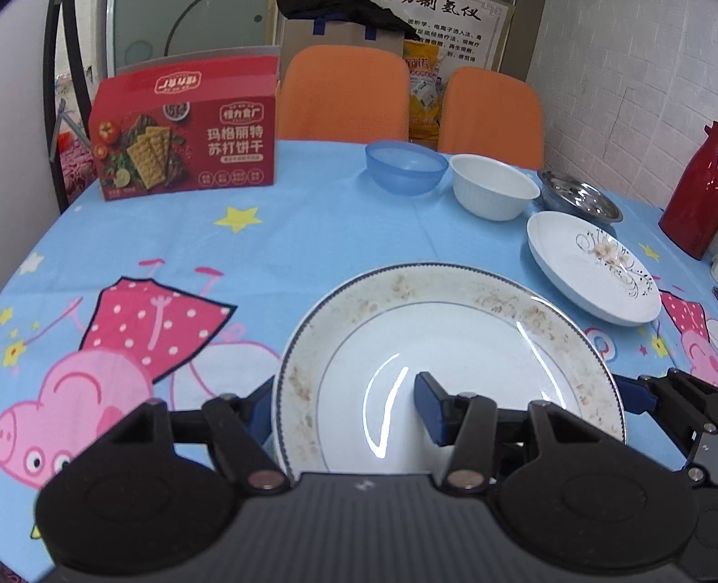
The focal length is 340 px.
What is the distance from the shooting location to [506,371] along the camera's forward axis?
167 mm

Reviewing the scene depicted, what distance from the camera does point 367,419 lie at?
0.14 meters

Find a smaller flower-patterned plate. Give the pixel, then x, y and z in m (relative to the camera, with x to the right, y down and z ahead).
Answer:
[594,267], at (0.272, -0.029, 0.326)

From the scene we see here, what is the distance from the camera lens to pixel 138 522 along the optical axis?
40mm

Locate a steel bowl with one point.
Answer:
[580, 199]

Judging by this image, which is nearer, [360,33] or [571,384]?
[571,384]

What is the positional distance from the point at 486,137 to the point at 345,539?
3.455ft

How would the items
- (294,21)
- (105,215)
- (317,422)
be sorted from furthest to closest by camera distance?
(294,21) → (105,215) → (317,422)

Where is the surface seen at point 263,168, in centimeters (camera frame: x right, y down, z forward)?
(-10.7, -13.8, 35.5)

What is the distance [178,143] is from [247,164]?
0.09 m

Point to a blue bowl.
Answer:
(405, 165)

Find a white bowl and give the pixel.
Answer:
(491, 186)

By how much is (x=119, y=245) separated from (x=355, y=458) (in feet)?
0.96

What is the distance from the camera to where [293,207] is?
33.9 centimetres

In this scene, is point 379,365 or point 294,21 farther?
point 294,21

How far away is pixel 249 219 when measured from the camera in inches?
12.42

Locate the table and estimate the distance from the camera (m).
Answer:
[311,232], 0.309 m

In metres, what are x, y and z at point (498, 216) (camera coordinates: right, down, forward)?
(0.156, -0.085, 0.353)

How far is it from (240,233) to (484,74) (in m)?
0.92

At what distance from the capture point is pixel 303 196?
0.36 metres

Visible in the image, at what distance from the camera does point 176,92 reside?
10.91 inches

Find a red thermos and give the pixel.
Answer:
[695, 195]

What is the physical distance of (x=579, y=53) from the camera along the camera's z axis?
2.540 feet
